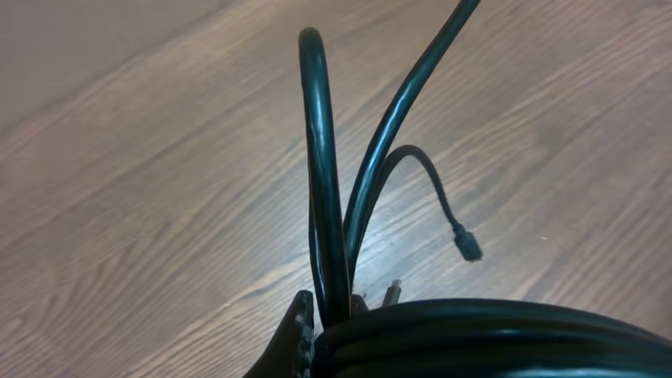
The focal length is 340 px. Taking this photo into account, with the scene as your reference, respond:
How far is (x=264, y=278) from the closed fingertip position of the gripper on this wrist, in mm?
294

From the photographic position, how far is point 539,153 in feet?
1.303

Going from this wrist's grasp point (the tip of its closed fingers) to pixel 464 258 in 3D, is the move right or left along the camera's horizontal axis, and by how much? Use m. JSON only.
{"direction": "right", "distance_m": 0.137}

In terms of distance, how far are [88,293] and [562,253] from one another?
1.708 feet

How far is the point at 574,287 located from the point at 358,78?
1.130 feet

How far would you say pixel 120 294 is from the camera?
14.83 inches

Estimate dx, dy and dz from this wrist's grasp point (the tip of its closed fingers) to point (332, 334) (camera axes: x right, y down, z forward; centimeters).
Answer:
(0.0, -0.3, -2.4)

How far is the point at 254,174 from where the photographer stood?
0.414 m

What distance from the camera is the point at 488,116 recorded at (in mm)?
418

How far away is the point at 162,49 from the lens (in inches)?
19.39

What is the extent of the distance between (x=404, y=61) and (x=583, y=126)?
232mm

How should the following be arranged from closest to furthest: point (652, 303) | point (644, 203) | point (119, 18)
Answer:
1. point (652, 303)
2. point (644, 203)
3. point (119, 18)

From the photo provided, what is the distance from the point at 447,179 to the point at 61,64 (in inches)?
20.37

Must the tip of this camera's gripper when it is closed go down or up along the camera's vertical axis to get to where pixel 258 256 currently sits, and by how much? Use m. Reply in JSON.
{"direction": "down", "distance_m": 0.041}

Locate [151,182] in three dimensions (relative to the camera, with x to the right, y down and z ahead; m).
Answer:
(-0.231, -0.009, 0.421)

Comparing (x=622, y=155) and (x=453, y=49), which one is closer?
(x=622, y=155)

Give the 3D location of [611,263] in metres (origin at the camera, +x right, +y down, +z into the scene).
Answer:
(0.286, 0.076, 0.352)

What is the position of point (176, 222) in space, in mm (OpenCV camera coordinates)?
(-189, 38, 401)

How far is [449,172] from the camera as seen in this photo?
397 mm

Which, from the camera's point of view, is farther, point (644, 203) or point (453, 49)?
point (453, 49)

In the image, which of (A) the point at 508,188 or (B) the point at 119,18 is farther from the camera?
(B) the point at 119,18

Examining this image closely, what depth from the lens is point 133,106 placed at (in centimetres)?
46.2

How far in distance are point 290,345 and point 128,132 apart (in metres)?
0.480

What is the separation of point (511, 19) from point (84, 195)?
0.609 metres

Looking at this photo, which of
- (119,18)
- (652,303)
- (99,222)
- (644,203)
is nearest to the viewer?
(652,303)

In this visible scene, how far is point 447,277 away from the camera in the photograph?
0.358m

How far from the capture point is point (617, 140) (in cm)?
39.6
